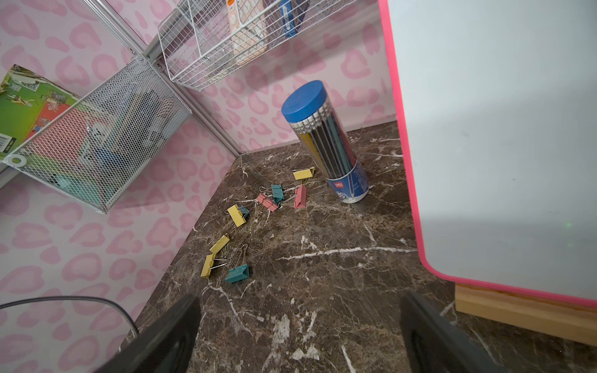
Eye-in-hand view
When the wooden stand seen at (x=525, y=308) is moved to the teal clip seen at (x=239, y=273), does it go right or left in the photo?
Left.
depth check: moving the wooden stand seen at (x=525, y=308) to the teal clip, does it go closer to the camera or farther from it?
Farther.
